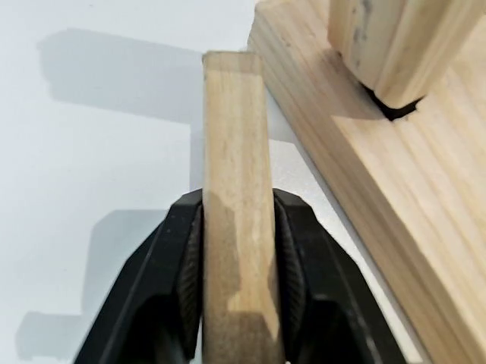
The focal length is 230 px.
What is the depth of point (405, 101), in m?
0.072
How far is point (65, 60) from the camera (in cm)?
11.1
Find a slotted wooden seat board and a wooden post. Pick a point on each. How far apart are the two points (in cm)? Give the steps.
Slotted wooden seat board: at (405, 177), depth ~ 7.4 cm
Wooden post: at (241, 329), depth ~ 6.3 cm
Gap across the image ~ 6.7 cm
Depth gap = 7.4 - 6.3 = 1.1 cm
Straight-line distance = sqrt(gap across the image**2 + depth gap**2) = sqrt(6.7**2 + 1.1**2) = 6.8 cm
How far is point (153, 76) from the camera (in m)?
0.111
